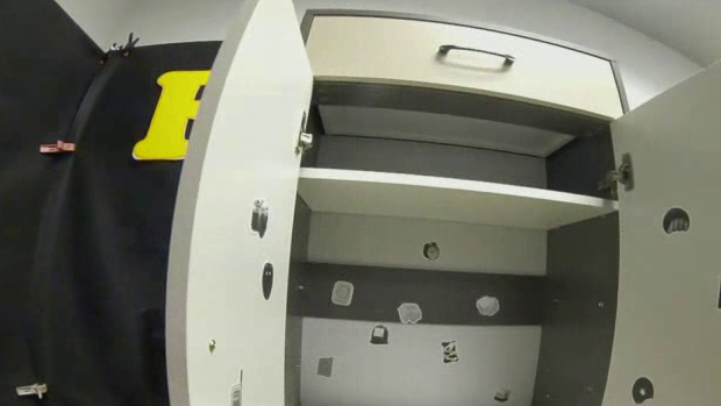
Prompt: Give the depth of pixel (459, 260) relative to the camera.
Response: The camera is 731 mm from pixel (459, 260).

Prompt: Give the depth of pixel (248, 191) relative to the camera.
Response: The camera is 303 mm from pixel (248, 191).

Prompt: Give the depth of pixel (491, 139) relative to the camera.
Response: The camera is 717 mm from pixel (491, 139).

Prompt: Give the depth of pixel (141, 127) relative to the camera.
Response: The camera is 859 mm from pixel (141, 127).

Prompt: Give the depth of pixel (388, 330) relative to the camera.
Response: The camera is 698 mm from pixel (388, 330).

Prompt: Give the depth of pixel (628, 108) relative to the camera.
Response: The camera is 496 mm from pixel (628, 108).

